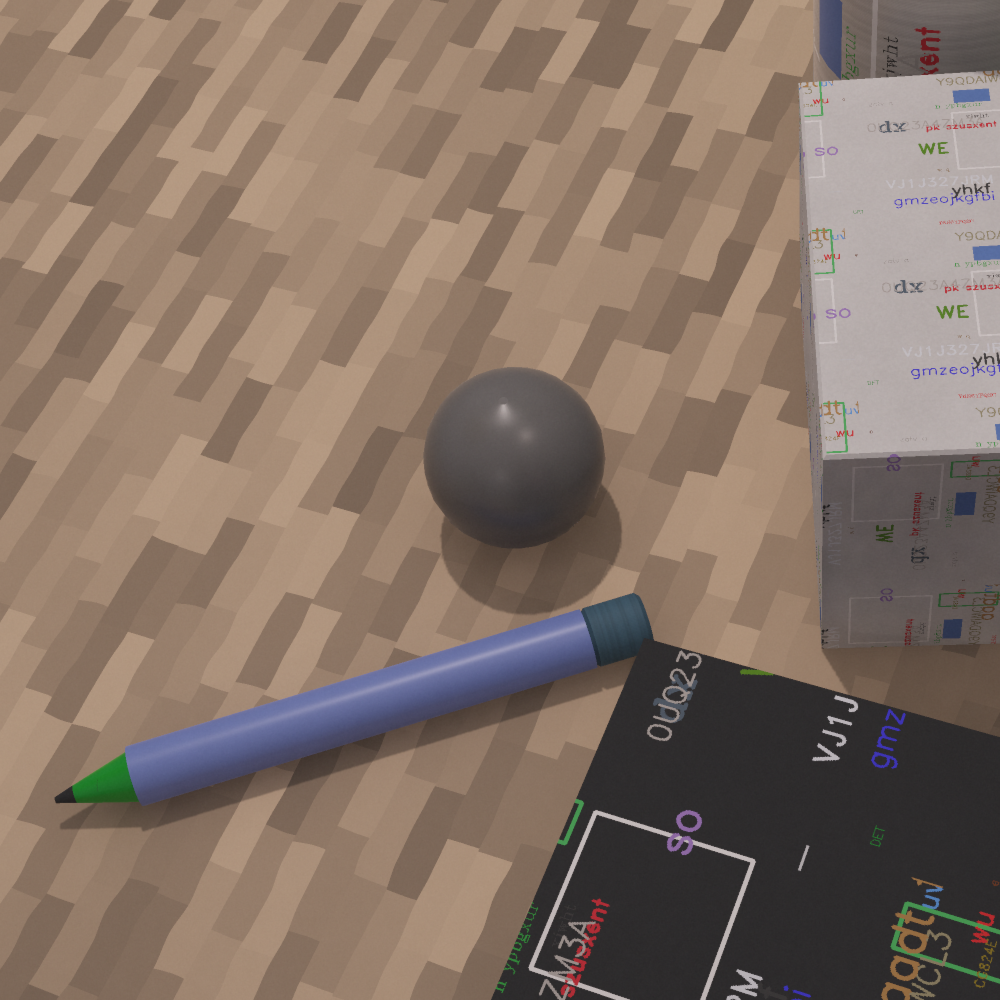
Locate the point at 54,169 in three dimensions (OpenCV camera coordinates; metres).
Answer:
(-0.136, -0.101, 0.628)

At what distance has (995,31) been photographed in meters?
0.501

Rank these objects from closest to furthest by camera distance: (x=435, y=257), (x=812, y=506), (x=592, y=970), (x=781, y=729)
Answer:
1. (x=592, y=970)
2. (x=781, y=729)
3. (x=812, y=506)
4. (x=435, y=257)

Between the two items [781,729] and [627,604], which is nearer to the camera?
[781,729]

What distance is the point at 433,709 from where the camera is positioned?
48.8 centimetres

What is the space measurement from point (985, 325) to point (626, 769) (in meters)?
0.126

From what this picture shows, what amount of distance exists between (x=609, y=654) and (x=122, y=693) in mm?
123

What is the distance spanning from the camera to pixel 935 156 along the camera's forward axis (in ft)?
1.574

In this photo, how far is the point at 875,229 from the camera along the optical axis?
18.45 inches

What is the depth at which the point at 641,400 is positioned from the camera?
547 mm

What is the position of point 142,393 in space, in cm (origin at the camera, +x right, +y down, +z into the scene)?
(-9.9, -3.0, 57.0)

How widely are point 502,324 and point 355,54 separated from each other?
0.411 ft

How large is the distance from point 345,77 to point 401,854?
26.8 centimetres

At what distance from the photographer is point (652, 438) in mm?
539

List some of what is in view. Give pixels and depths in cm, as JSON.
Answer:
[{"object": "ball", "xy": [514, 457], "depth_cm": 48.9}]

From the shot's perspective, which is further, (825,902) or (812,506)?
(812,506)

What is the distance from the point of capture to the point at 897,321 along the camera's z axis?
45.2 centimetres

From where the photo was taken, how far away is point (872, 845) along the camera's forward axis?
438 mm
